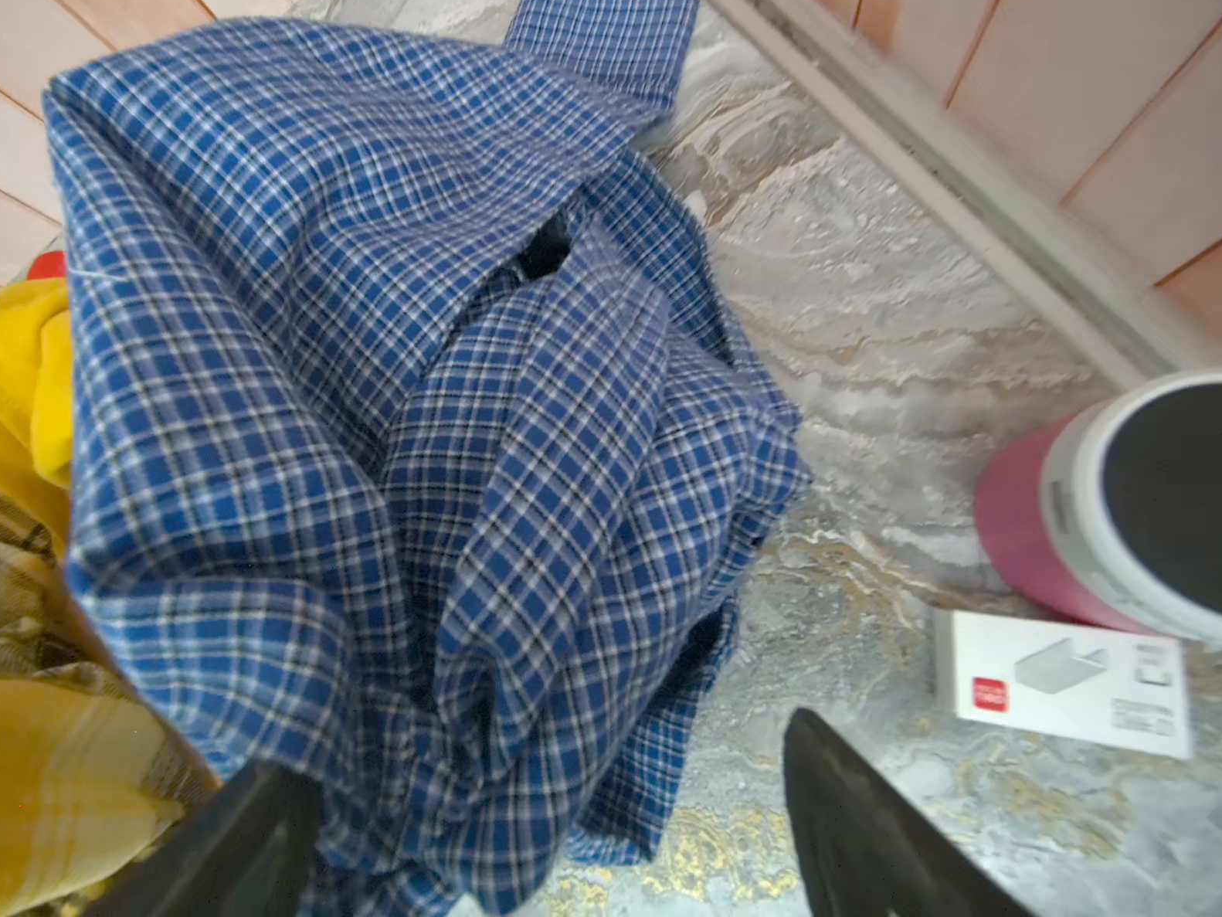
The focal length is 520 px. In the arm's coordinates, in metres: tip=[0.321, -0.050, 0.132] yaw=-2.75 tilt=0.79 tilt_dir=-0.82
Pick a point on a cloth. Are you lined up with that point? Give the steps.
Cloth: pixel (409, 392)
Where the gripper would land, going straight down: (650, 656)
Gap right in the picture ≈ -0.040 m
Gap up in the picture ≈ 0.069 m
Picture right, in the arm's axes = (cos(yaw), sin(yaw)) = (cos(-2.75), sin(-2.75)) = (-0.924, -0.382)
Picture up, in the arm's axes = (-sin(yaw), cos(yaw)) = (0.382, -0.924)
Move = gap right × picture right + gap up × picture up = -0.040 × (-0.924, -0.382) + 0.069 × (0.382, -0.924) = (0.063, -0.048) m
Target = tip + move = (0.321, -0.050) + (0.063, -0.048) = (0.384, -0.098) m
Length of the move = √(0.063² + (-0.048)²) = 0.079 m
Lined up (within 0.02 m)? 0.079 ≥ 0.02, so no
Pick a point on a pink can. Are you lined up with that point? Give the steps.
Pink can: pixel (1169, 504)
Where the gripper would land, going straight down: (650, 656)
Gap right in the picture ≈ 0.134 m
Gap up in the picture ≈ 0.041 m
Picture right, in the arm's axes = (cos(yaw), sin(yaw)) = (cos(-2.75), sin(-2.75)) = (-0.924, -0.382)
Picture up, in the arm's axes = (-sin(yaw), cos(yaw)) = (0.382, -0.924)
Move = gap right × picture right + gap up × picture up = 0.134 × (-0.924, -0.382) + 0.041 × (0.382, -0.924) = (-0.108, -0.089) m
Target = tip + move = (0.321, -0.050) + (-0.108, -0.089) = (0.213, -0.139) m
Length of the move = √((-0.108)² + (-0.089)²) = 0.140 m
Lined up (within 0.02 m)? 0.140 ≥ 0.02, so no
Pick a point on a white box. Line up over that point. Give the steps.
White box: pixel (1065, 687)
Where the gripper would land, going straight down: (650, 656)
Gap right in the picture ≈ 0.124 m
Gap up in the picture ≈ -0.004 m
Picture right, in the arm's axes = (cos(yaw), sin(yaw)) = (cos(-2.75), sin(-2.75)) = (-0.924, -0.382)
Picture up, in the arm's axes = (-sin(yaw), cos(yaw)) = (0.382, -0.924)
Move = gap right × picture right + gap up × picture up = 0.124 × (-0.924, -0.382) + (-0.004) × (0.382, -0.924) = (-0.116, -0.044) m
Target = tip + move = (0.321, -0.050) + (-0.116, -0.044) = (0.205, -0.094) m
Length of the move = √((-0.116)² + (-0.044)²) = 0.124 m
Lined up before moving (within 0.02 m)? 0.124 ≥ 0.02, so no
